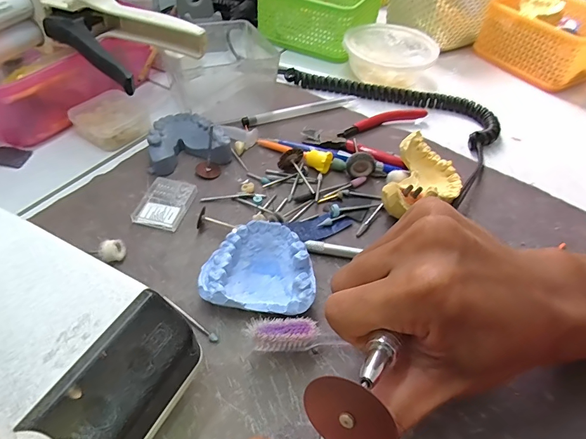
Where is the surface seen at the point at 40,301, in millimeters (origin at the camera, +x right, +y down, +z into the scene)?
(-109, 35, 168)

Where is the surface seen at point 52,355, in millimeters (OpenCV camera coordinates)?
(-94, 53, 153)

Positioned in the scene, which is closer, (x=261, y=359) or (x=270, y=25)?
(x=261, y=359)

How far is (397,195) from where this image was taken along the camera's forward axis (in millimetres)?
285

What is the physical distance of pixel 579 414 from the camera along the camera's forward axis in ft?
0.715

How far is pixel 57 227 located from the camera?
0.278 meters

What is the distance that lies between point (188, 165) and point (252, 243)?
113 millimetres

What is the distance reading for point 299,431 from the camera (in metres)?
0.202

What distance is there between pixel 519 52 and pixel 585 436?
0.434 m

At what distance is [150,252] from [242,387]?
11.4cm

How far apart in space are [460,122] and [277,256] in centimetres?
27.1

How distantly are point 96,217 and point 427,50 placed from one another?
37.1cm

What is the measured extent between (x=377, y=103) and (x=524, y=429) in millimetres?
324

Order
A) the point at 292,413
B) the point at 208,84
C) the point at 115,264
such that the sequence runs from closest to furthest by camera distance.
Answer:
the point at 292,413 → the point at 115,264 → the point at 208,84

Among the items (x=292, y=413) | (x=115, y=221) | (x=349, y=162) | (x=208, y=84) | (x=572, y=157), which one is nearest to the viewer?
(x=292, y=413)

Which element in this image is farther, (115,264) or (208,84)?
(208,84)

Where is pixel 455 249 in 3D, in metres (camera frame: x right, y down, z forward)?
(0.064, 0.012, 0.155)

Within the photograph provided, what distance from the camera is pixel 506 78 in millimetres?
506

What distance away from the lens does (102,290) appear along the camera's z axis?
17.3cm

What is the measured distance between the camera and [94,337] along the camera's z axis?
6.25 inches

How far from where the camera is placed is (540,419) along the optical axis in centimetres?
21.6

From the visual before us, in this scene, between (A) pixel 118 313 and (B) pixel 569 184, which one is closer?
(A) pixel 118 313

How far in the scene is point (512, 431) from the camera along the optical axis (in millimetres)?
209
